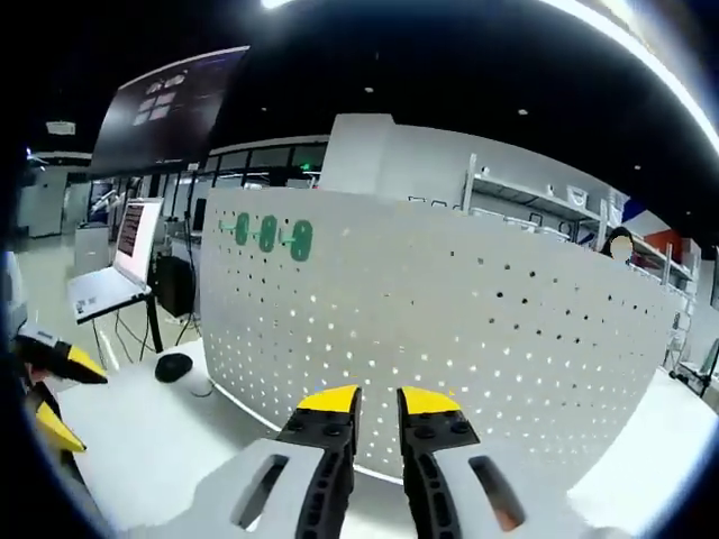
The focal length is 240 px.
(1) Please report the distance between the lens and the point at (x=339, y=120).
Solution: 2.61 m.
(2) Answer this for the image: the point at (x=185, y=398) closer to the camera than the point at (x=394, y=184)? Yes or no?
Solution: Yes.
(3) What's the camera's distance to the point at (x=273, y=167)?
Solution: 3.57 m.
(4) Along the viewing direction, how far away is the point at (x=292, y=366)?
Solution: 0.27 m.
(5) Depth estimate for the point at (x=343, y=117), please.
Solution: 2.60 m.
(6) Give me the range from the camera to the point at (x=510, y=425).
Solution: 0.19 m.
